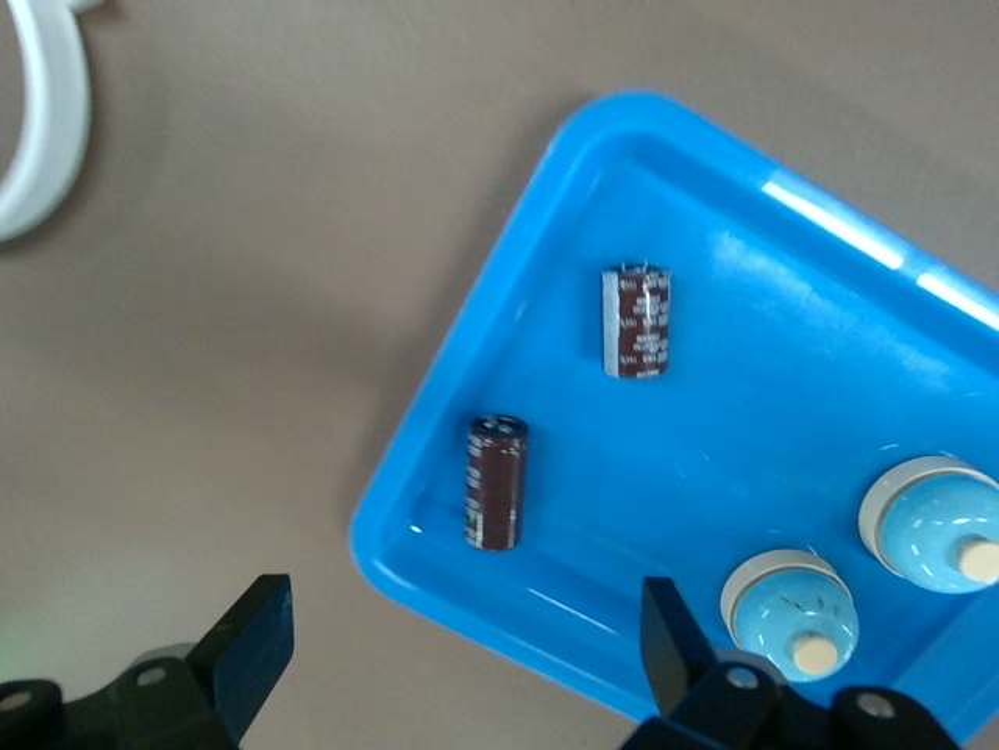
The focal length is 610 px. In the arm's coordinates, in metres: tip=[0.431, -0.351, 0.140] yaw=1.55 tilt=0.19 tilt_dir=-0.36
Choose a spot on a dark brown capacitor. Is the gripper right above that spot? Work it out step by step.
Dark brown capacitor: pixel (497, 438)
Spot straight below the gripper: (497, 450)
Gap right in the picture ≈ 0.000 m
Gap up in the picture ≈ 0.006 m
Picture right, in the arm's axes = (cos(yaw), sin(yaw)) = (cos(1.55), sin(1.55)) = (0.021, 1.000)
Picture up, in the arm's axes = (-sin(yaw), cos(yaw)) = (-1.000, 0.021)
Move = gap right · picture right + gap up · picture up = 0.000 · (0.021, 1.000) + 0.006 · (-1.000, 0.021) = (-0.006, 0.000) m
New position = tip + move = (0.431, -0.351) + (-0.006, 0.000) = (0.425, -0.351) m
Length of the move = √((-0.006)² + 0.000²) = 0.006 m
Lined up (within 0.02 m)? 0.006 < 0.02, so yes
